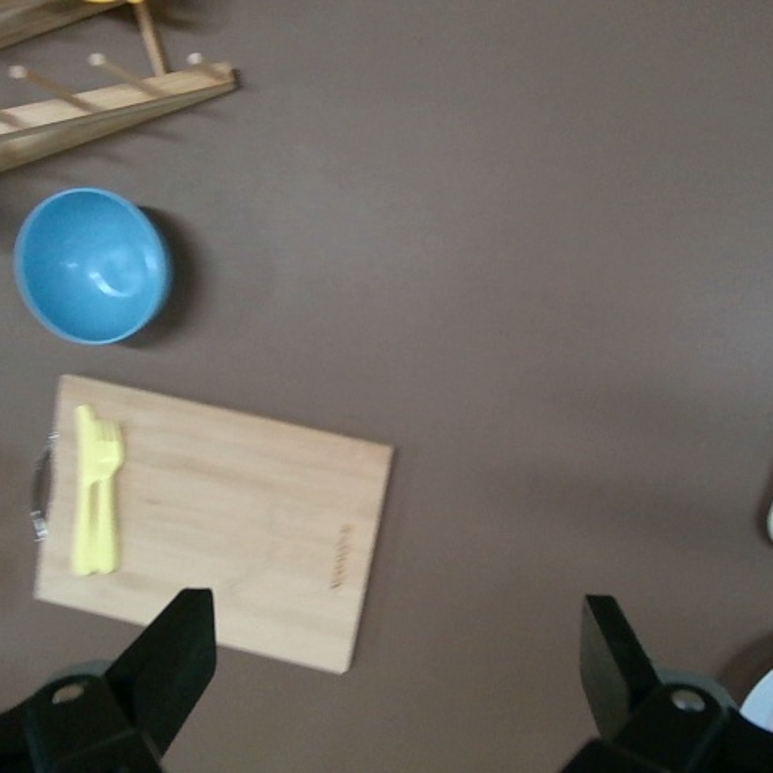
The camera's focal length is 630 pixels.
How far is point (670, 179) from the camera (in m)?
0.55
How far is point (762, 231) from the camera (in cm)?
55.3
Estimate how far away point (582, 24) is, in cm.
54.0
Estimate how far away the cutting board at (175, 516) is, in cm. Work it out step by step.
Physical size ~ 32.9 cm
Endpoints: (52, 489), (371, 561)
Apparent size = sqrt((371 - 52)**2 + (561 - 489)**2) = 327 px
Depth = focal length * physical size / apparent size = 630 * 32.9 / 327 = 63.4 cm
